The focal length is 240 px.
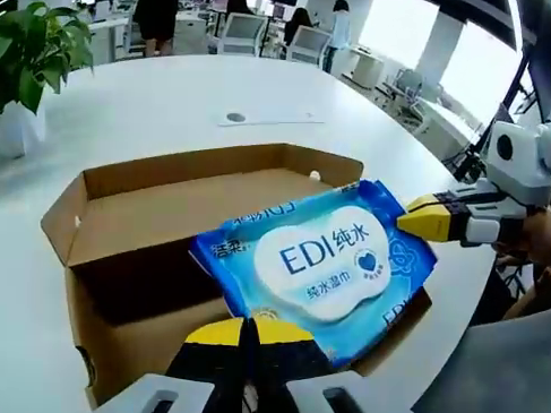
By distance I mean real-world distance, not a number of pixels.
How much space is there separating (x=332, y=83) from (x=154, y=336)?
3.535 ft

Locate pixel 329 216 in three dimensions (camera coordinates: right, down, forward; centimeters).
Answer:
(4.1, 0.8, 17.9)

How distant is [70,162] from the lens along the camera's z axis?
29.3 cm

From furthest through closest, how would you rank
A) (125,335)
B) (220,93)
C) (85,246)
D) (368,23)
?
(368,23)
(220,93)
(125,335)
(85,246)

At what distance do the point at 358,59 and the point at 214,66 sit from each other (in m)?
4.696

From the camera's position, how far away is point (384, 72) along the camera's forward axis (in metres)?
4.313

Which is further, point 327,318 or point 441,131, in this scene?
point 441,131

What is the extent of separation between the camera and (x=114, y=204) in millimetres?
230

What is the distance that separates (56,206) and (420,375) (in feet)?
1.481

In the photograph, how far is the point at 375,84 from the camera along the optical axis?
4.327m

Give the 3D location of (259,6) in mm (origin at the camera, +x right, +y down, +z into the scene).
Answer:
(-147, -3259, 2886)

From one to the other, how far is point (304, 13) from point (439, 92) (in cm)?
273.2

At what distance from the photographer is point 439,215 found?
162 mm

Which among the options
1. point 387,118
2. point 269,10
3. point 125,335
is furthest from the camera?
point 269,10

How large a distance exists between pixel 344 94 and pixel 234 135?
631 millimetres

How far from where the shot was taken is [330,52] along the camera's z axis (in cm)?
311.4

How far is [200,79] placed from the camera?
0.618 meters

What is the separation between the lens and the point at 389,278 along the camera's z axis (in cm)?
15.8

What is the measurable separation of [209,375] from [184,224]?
15.1 cm

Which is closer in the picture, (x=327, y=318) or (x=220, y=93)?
(x=327, y=318)

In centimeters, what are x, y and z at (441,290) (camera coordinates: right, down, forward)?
(29.6, 14.1, 32.7)

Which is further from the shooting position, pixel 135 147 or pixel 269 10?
pixel 269 10

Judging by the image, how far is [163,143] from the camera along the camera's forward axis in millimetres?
380
